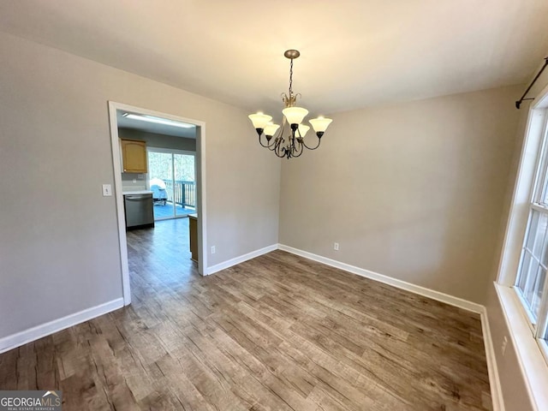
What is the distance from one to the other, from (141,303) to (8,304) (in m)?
1.03

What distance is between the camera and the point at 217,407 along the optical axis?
143cm

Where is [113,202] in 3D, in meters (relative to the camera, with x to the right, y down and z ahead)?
(-1.68, -0.03, 2.28)

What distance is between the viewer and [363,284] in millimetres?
3102

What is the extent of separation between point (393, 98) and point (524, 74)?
1.08 m

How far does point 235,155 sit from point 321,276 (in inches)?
90.2

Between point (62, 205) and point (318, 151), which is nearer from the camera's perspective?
point (62, 205)

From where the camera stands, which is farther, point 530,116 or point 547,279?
point 530,116

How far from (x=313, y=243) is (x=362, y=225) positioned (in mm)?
952

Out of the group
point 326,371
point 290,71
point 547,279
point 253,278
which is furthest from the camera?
point 253,278

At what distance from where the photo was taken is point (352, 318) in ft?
7.77

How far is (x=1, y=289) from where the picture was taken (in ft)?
5.79

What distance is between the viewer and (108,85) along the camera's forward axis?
212cm

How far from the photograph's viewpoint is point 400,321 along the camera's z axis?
233 centimetres

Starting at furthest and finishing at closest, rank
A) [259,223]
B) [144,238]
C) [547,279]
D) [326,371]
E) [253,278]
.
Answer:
1. [144,238]
2. [259,223]
3. [253,278]
4. [326,371]
5. [547,279]

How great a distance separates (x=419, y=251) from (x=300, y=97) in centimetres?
252

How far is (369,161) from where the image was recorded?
3154 millimetres

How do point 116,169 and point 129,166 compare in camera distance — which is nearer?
point 116,169

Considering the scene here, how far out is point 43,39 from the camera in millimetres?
1702

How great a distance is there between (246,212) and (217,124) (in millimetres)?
1472

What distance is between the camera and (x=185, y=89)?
8.66ft

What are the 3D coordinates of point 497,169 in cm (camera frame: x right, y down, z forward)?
(236, -38, 229)

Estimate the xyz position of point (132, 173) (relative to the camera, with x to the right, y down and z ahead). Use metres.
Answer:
(-3.88, -0.88, 5.97)
